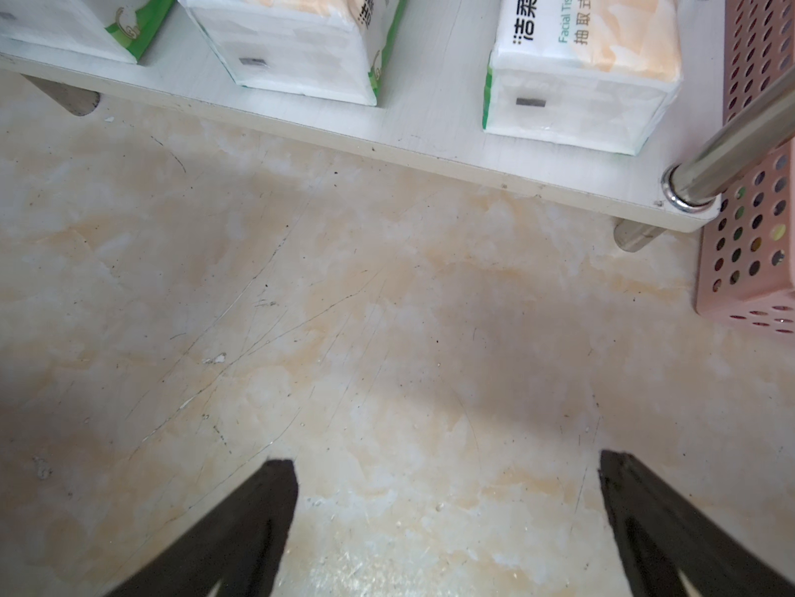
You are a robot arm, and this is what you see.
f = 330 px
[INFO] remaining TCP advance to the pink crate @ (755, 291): 11 centimeters
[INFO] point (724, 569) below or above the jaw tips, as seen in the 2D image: below
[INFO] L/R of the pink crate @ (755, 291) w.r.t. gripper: right
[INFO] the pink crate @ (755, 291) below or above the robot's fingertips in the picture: above
